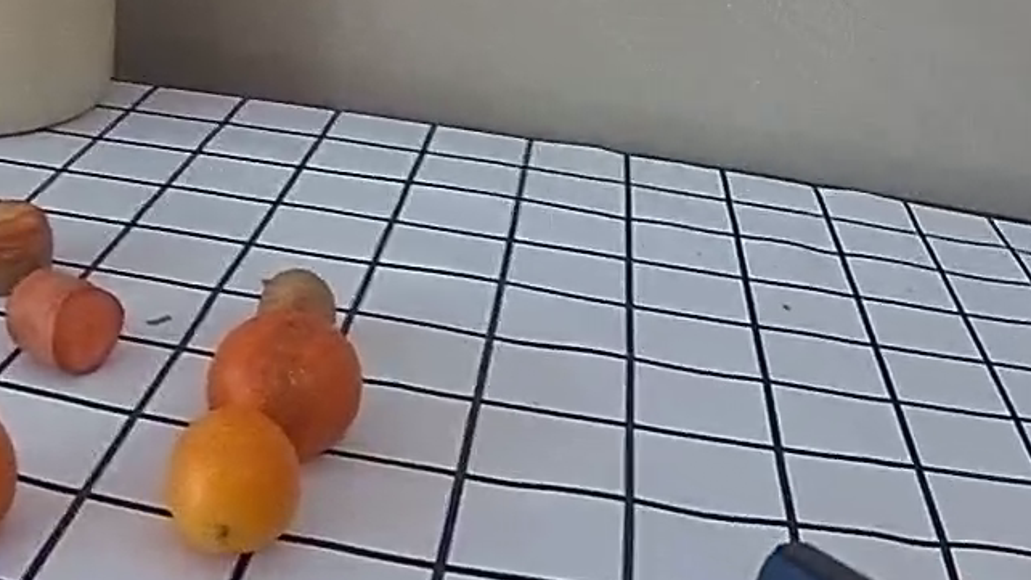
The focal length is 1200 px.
### The small smooth orange near (x=235, y=471) — depth?
(1) 0.285 metres
(2) 0.202 metres
(3) 0.402 metres
(1)

### For my lab report, what is the width of the small smooth orange near (x=235, y=471)?
(1) 0.016 metres
(2) 0.008 metres
(3) 0.033 metres
(4) 0.068 metres
(3)

